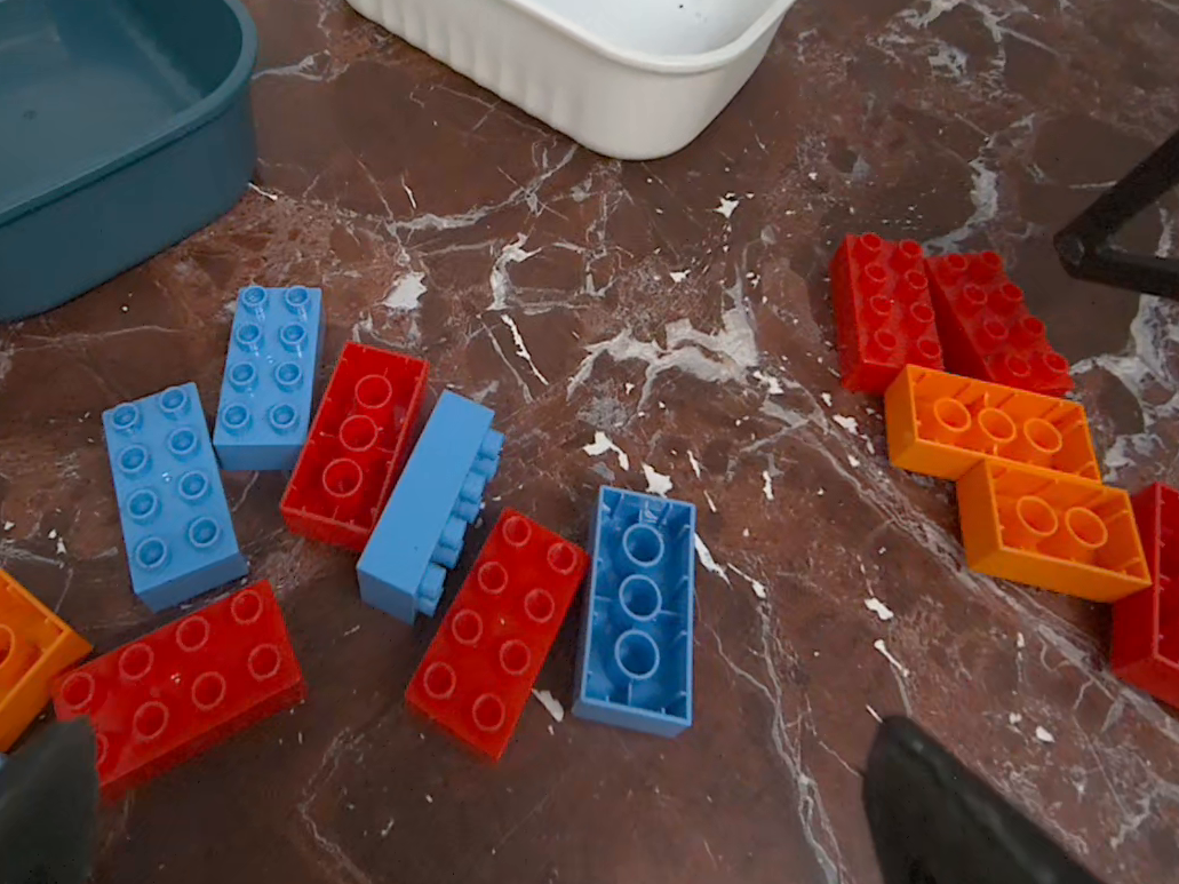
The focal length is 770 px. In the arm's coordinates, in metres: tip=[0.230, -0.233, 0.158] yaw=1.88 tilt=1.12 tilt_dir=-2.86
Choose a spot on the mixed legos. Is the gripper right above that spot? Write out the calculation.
Mixed legos: pixel (429, 502)
Where the gripper would land: (434, 880)
Offset right in the image ≈ -0.005 m
Offset up in the image ≈ 0.090 m
Image right, in the arm's axes = (cos(yaw), sin(yaw)) = (cos(1.88), sin(1.88)) = (-0.304, 0.953)
Image up, in the arm's axes = (-sin(yaw), cos(yaw)) = (-0.953, -0.304)
Move = offset right * image right + offset up * image up = -0.005 * (-0.304, 0.953) + 0.090 * (-0.953, -0.304) = (-0.084, -0.032) m
New position = tip + move = (0.230, -0.233) + (-0.084, -0.032) = (0.146, -0.265) m
Distance to move = sqrt((-0.084)^2 + (-0.032)^2) = 0.090 m
Lined up (within 0.02 m)? 0.090 >= 0.02, so no
